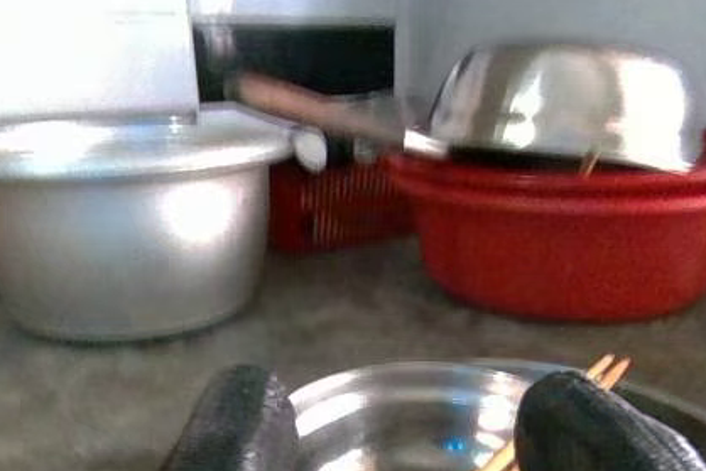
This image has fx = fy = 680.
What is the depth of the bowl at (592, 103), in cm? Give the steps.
Actual span ≈ 16.6 cm
Opposite edges: (442, 87), (692, 114)
Apparent span = √((692 − 442)² + (114 − 87)²) = 251 px
Depth = focal length × actual span ÷ apparent span = 680 × 16.6 ÷ 251 = 45.0 cm
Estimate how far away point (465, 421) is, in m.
0.291
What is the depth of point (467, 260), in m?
0.463
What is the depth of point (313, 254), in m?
0.615
